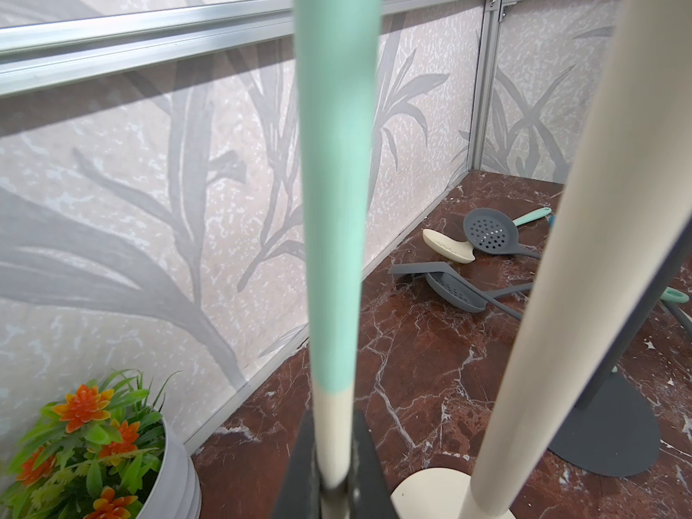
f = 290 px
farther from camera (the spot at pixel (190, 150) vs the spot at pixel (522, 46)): The spot at pixel (522, 46).
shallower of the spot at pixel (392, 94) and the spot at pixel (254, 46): The spot at pixel (254, 46).
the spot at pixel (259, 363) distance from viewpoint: 454 mm.
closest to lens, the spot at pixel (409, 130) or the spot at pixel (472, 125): The spot at pixel (409, 130).
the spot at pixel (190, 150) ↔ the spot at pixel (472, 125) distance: 760 mm.
